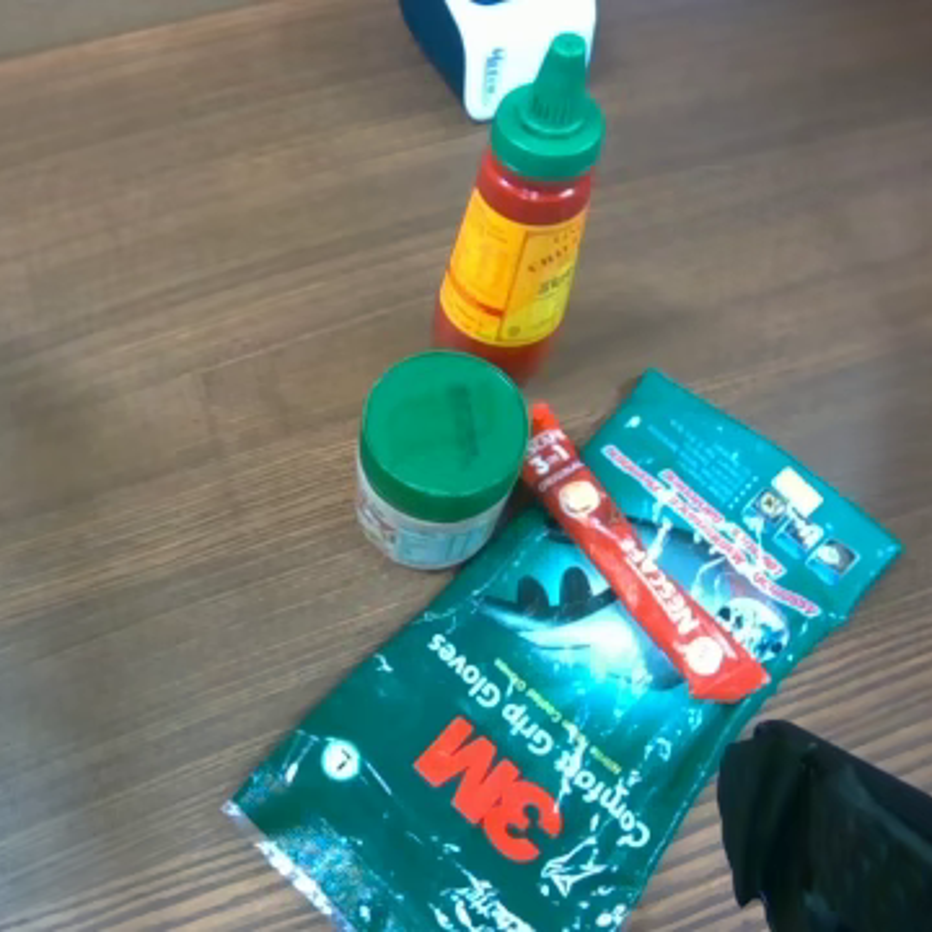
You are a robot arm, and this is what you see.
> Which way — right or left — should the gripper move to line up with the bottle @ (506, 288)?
Right
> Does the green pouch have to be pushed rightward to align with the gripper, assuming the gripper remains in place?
No
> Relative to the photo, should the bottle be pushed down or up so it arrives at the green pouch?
Down
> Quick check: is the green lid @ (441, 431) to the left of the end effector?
No
